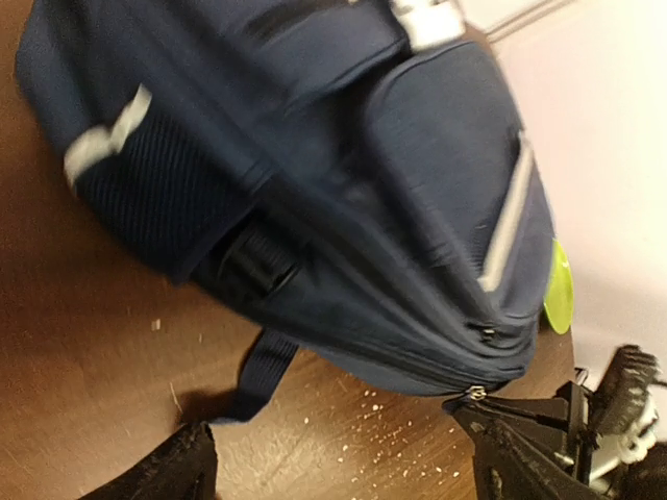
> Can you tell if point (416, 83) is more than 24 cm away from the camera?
no
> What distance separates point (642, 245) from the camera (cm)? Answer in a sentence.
Its depth is about 46.6 cm.
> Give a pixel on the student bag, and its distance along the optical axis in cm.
(344, 188), 13.7 cm
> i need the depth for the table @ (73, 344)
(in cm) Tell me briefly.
14.7 cm or so.
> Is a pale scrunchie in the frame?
no
